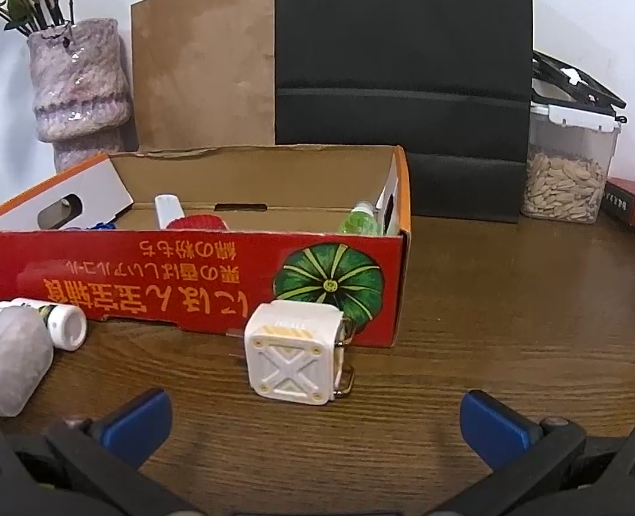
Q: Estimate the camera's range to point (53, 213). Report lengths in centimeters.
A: about 37.2 cm
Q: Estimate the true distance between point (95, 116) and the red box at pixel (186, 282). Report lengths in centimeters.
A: about 36.2 cm
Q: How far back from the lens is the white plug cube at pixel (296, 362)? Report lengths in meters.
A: about 0.202 m
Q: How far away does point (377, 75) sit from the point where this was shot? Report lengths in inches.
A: about 16.1 in
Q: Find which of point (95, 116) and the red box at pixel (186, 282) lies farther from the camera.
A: point (95, 116)
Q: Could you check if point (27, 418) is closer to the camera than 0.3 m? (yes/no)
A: yes
